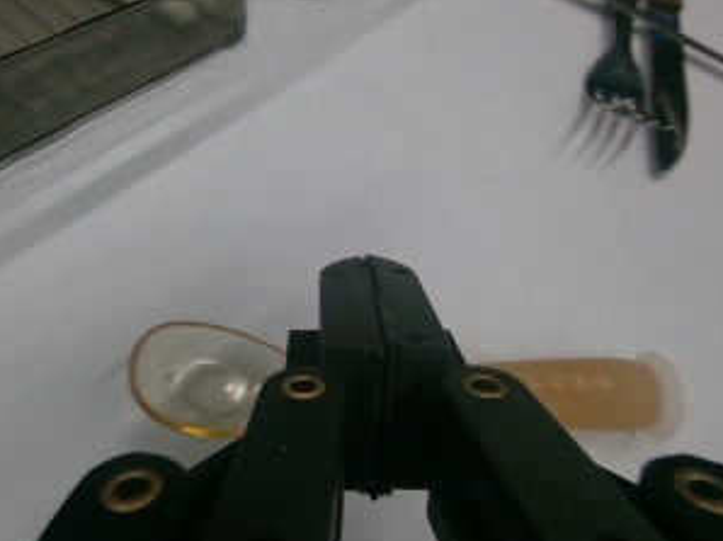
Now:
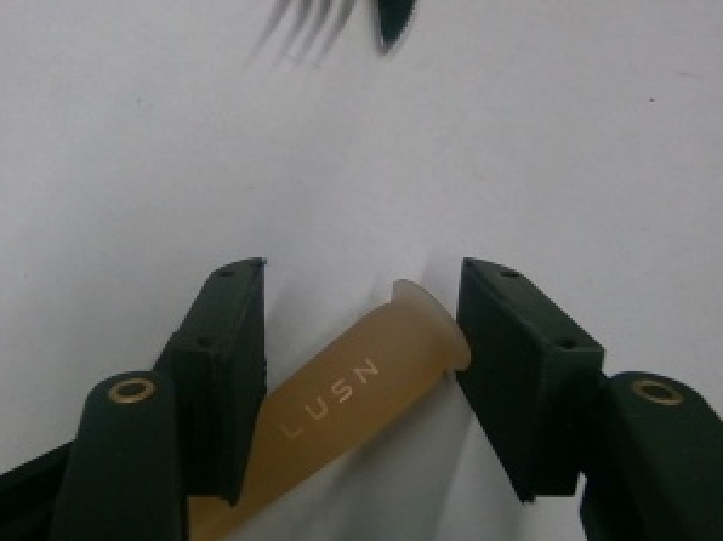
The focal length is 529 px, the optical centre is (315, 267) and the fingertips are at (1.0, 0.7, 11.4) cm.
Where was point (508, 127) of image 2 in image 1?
out of view
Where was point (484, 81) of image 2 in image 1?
out of view
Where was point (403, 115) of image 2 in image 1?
[668, 226]
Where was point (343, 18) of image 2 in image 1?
[625, 143]
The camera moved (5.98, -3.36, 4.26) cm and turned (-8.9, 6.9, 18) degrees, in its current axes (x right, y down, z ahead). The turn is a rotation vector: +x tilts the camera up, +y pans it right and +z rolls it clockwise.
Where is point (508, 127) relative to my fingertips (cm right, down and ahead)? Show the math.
Same point in image 1: out of view, so can't triangulate
Depth by eye ≈ 13.9 cm
Right of the camera = (x − centre x) × depth ÷ focal length = (508 − 315) × 13.9 ÷ 529 = 5.1 cm
Down from the camera = (y − centre y) × depth ÷ focal length = (127 − 267) × 13.9 ÷ 529 = -3.7 cm
From the fingertips = (right, down, depth) − fingertips = (5.1, -3.7, 13.9) − (1.0, 0.7, 11.4) = (4.1, -4.4, 2.5) cm
Between the fingers? no
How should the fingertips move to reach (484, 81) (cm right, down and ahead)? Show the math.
Same point in image 1: out of view, so can't triangulate
Depth by eye ≈ 14.5 cm
Right of the camera = (x − centre x) × depth ÷ focal length = (484 − 315) × 14.5 ÷ 529 = 4.6 cm
Down from the camera = (y − centre y) × depth ÷ focal length = (81 − 267) × 14.5 ÷ 529 = -5.1 cm
From the fingertips = (right, down, depth) − fingertips = (4.6, -5.1, 14.5) − (1.0, 0.7, 11.4) = (3.6, -5.8, 3.1) cm
Between the fingers? no
